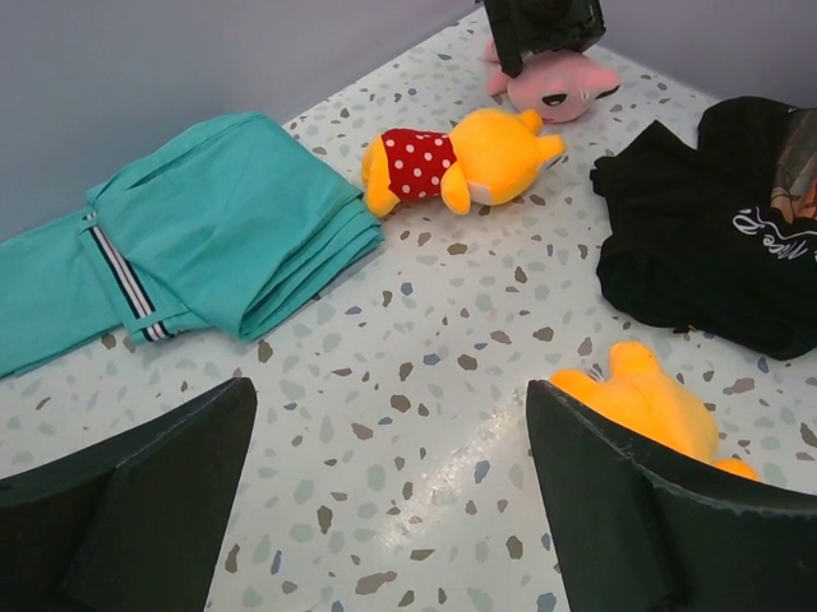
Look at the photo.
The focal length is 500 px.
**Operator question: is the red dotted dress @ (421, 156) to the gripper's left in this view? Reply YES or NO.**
NO.

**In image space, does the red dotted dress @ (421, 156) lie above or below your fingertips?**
Above.

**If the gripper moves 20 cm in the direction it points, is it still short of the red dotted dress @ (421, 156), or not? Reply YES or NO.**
YES.

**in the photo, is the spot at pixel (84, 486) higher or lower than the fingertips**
Lower.

